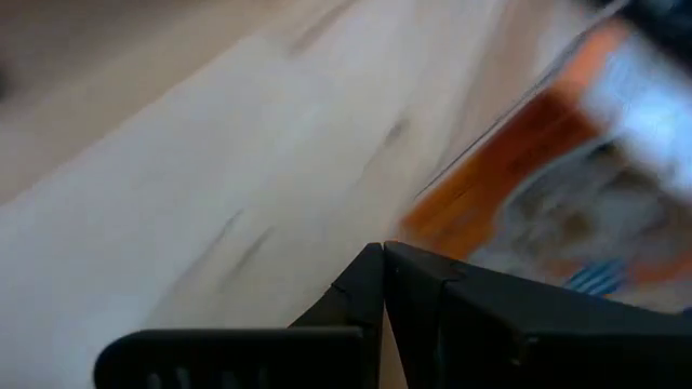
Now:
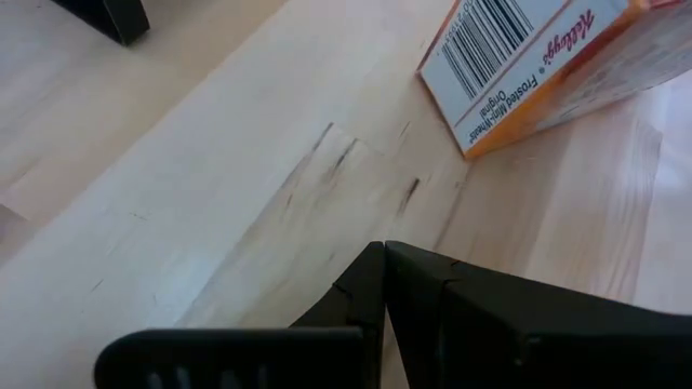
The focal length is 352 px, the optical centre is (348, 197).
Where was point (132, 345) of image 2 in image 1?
on the gripper
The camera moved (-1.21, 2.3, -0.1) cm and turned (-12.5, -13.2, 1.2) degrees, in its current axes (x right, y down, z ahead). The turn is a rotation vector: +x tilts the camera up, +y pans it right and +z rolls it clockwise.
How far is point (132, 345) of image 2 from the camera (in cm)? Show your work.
Same point in image 1: it moves with the camera, so can't triangulate
Estimated depth ≈ 3.5 cm
